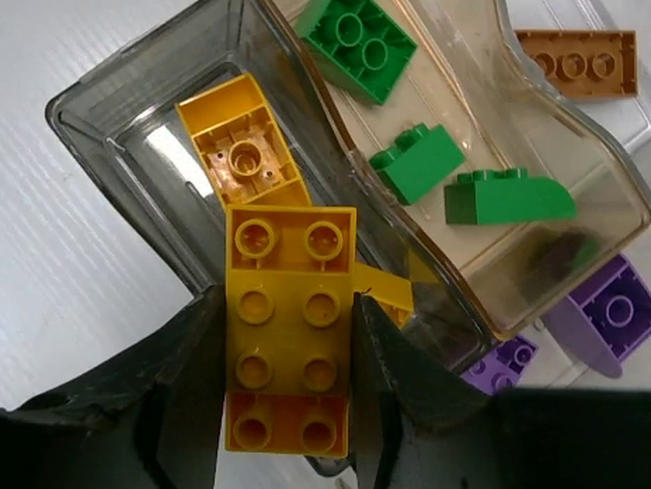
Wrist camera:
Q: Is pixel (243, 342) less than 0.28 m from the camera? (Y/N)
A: Y
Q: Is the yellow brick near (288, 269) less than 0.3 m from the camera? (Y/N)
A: Y
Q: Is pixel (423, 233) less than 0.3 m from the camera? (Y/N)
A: Y
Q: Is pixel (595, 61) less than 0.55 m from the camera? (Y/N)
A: Y
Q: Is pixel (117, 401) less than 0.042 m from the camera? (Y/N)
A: N
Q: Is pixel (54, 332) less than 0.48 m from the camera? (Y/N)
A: Y
